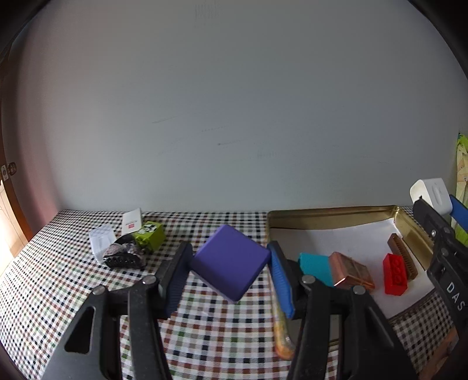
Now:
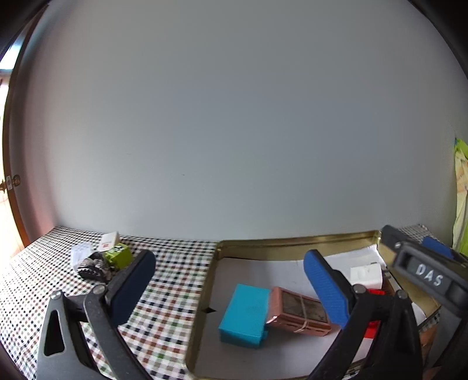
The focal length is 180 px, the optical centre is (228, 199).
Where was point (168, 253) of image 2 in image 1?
[204, 227]
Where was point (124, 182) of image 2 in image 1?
[147, 153]
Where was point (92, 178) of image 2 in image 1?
[105, 152]
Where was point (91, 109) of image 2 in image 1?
[102, 77]
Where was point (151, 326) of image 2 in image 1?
[212, 310]
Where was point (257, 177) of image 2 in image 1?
[294, 148]
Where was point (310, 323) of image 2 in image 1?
[363, 283]
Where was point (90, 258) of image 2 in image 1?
[117, 243]
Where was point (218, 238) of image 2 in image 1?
[249, 209]
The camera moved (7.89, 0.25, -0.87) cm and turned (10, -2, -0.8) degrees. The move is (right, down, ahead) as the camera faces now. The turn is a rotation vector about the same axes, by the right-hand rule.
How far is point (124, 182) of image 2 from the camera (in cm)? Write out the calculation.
In image 1: (147, 153)
Lens distortion: too large to triangulate
Estimated depth ~ 34.6 cm
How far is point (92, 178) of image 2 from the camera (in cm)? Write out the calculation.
In image 1: (105, 152)
Lens distortion: too large to triangulate
Estimated depth ~ 35.3 cm
